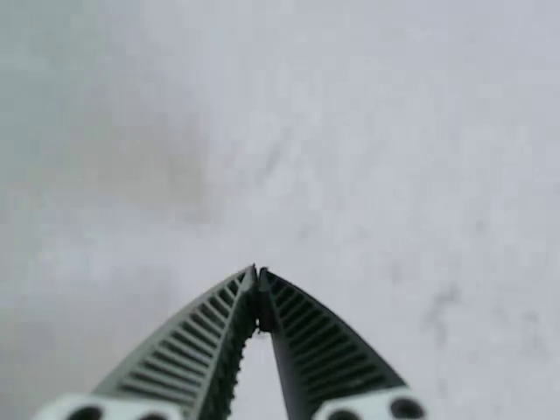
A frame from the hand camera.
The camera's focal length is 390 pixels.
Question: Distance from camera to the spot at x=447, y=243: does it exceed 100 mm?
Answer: yes

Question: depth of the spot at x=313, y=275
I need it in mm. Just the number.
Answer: 170

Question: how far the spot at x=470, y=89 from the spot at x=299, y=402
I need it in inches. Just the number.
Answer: 5.6

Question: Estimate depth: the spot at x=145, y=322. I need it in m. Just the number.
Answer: 0.170

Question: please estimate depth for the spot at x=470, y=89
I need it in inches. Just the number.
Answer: 6.4

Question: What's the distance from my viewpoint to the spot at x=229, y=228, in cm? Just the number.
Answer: 16.7

